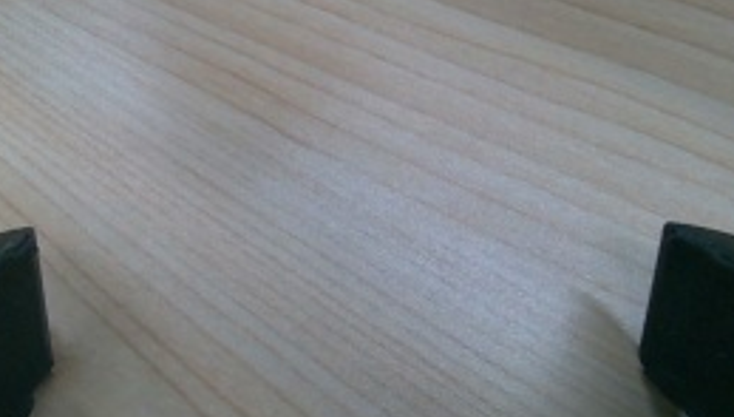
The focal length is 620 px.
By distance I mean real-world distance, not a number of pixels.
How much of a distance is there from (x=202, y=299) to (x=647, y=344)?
70mm

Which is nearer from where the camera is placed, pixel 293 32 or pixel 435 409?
pixel 435 409

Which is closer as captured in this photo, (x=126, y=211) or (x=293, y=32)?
(x=126, y=211)

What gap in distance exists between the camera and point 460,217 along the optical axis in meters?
0.11

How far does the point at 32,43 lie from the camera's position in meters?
0.12

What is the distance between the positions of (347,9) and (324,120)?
1.12 inches

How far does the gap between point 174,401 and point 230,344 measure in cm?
1.2

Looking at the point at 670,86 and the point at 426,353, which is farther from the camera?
the point at 670,86

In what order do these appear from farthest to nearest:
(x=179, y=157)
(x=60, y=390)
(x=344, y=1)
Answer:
(x=344, y=1)
(x=179, y=157)
(x=60, y=390)

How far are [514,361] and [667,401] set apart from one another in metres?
0.02

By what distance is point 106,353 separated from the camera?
94mm

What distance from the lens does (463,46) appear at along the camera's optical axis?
0.423ft

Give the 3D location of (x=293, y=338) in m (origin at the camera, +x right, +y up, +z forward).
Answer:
(-0.012, -0.021, 0.099)

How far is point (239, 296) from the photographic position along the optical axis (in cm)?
10.1

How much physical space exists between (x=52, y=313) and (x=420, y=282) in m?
0.06

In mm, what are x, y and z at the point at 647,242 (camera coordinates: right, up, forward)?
(48, -6, 114)

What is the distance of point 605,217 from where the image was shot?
115mm

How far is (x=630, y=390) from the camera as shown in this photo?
102 millimetres

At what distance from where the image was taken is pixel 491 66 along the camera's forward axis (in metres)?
0.13

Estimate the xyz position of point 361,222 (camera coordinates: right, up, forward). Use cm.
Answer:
(-0.1, -0.2, 10.9)

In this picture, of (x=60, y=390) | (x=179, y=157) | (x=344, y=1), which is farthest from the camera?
(x=344, y=1)

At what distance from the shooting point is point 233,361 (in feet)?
0.32
